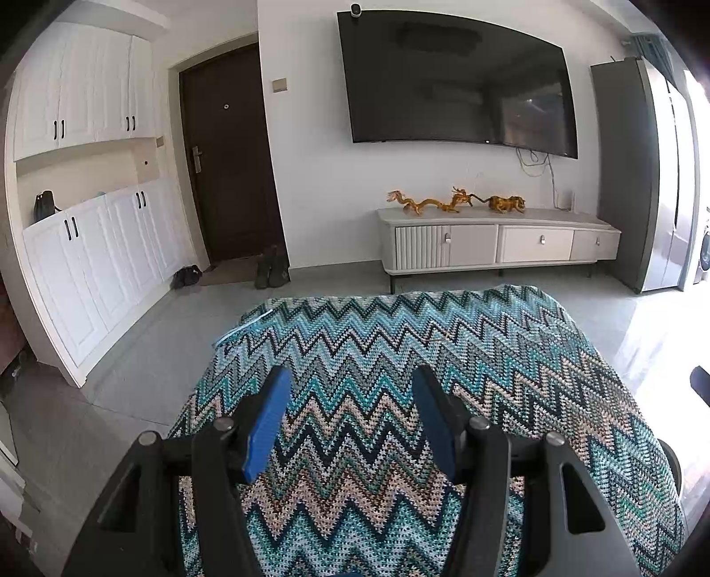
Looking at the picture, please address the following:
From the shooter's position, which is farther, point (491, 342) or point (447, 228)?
point (447, 228)

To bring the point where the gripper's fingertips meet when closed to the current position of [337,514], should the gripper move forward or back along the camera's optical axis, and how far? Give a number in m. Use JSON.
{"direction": "forward", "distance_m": 0.052}

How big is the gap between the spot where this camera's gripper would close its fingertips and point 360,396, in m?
0.20

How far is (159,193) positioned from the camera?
174.7 cm

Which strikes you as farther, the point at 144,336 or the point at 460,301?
the point at 144,336

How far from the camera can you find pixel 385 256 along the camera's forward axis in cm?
149.3

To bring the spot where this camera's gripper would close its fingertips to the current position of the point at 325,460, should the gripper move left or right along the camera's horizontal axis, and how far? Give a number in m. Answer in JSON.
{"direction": "left", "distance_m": 0.026}

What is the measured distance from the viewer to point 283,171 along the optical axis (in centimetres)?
148.1

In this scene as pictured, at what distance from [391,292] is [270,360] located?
1.14 metres

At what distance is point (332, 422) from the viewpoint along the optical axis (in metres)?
0.28

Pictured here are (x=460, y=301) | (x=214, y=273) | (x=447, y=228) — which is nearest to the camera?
(x=460, y=301)

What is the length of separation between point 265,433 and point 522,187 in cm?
194.9

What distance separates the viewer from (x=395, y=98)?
118.6 cm

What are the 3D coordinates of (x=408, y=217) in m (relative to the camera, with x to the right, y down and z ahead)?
(0.293, -0.420, 1.340)

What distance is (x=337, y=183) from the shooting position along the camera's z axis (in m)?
1.49

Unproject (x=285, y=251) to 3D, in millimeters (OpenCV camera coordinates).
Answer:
(-472, -335, 1891)

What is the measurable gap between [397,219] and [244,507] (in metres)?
1.32

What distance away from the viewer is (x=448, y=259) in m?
1.39

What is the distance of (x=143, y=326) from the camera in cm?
153.8

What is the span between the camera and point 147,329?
149.7 centimetres

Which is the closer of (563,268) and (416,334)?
(416,334)

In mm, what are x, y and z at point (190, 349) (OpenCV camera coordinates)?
(-883, 280, 1291)

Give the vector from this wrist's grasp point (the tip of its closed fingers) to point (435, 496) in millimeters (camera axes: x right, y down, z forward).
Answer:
(74, 141, 57)

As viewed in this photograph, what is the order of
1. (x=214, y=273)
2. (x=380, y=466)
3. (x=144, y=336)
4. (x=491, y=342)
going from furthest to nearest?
(x=214, y=273)
(x=144, y=336)
(x=491, y=342)
(x=380, y=466)

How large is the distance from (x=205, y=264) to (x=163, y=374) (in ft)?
4.88

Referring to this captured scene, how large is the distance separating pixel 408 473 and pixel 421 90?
1.66 m

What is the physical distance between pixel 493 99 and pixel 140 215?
2.59 metres
